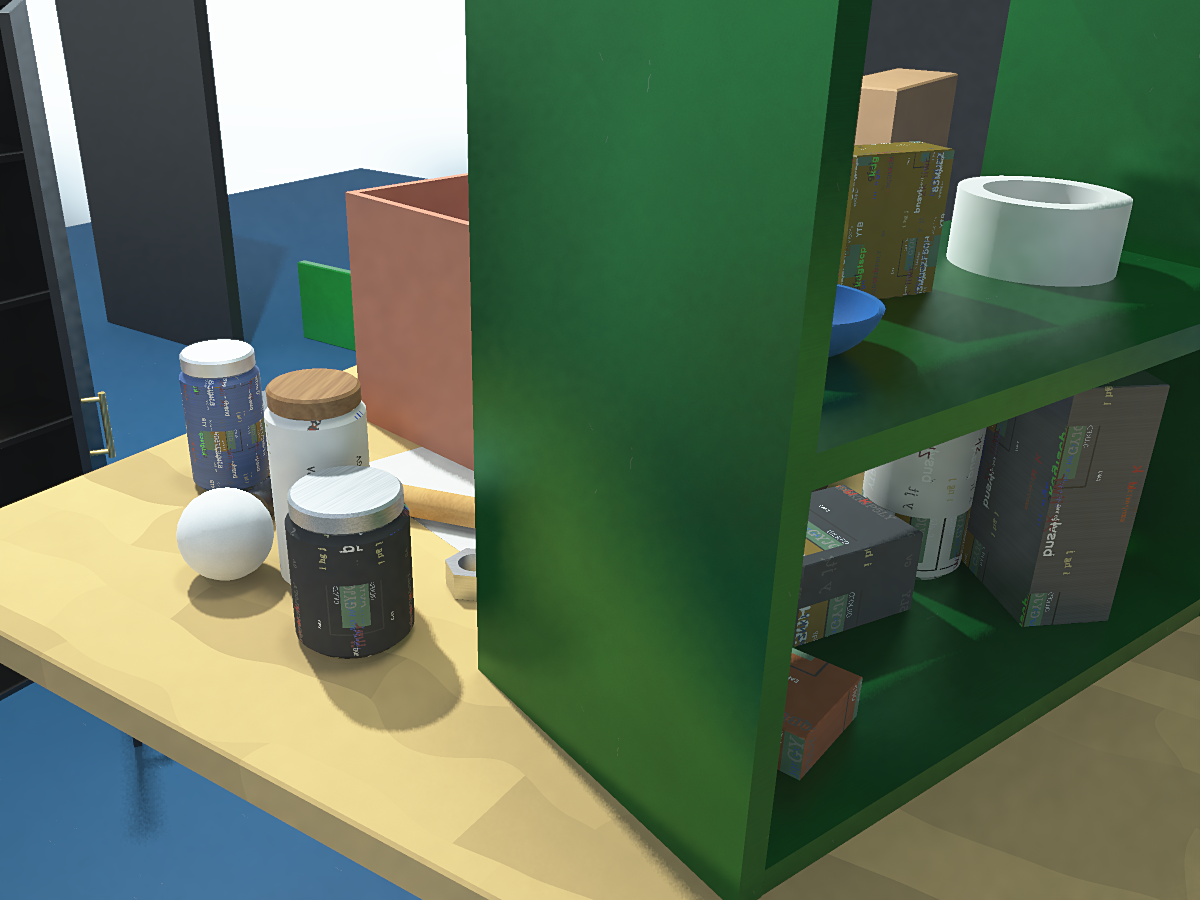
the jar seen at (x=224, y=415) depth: 89 cm
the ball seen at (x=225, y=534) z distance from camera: 76 cm
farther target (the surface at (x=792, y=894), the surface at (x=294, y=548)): the surface at (x=294, y=548)
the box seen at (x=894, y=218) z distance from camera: 63 cm
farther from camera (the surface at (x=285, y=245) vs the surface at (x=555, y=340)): the surface at (x=285, y=245)
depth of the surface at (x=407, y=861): 57 cm
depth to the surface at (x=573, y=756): 63 cm
